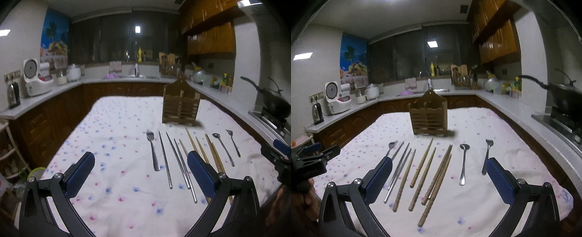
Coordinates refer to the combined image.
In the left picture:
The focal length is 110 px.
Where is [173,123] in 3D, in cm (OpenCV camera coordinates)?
(14.1, 1.4, 44.9)

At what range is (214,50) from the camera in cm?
92.6

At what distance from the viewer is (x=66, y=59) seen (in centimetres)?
169.5

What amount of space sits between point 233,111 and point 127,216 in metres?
0.748

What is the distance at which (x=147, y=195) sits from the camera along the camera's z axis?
184mm

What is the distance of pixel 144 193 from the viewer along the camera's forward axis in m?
0.187

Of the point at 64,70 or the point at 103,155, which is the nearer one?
the point at 103,155

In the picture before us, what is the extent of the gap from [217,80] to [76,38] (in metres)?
2.673

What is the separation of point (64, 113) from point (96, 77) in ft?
3.543

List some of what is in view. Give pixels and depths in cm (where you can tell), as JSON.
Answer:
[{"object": "flowered cloth", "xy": [112, 145], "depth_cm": 31.6}, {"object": "white rack", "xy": [9, 149]}, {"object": "rice cooker", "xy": [34, 80]}, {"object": "sink", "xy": [134, 76]}, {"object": "spoon", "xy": [216, 135], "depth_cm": 36.1}, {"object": "stove", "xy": [273, 120]}]

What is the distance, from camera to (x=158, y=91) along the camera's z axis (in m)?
1.433

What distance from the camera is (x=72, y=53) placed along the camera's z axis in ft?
5.672

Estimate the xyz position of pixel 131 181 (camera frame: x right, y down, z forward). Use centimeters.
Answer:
(-1.8, 13.1, 21.2)

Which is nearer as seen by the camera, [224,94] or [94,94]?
[224,94]

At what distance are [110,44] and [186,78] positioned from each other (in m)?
1.560

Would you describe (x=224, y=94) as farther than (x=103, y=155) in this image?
Yes

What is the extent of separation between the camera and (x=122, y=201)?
17.0 centimetres

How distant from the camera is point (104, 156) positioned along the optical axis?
0.277 m
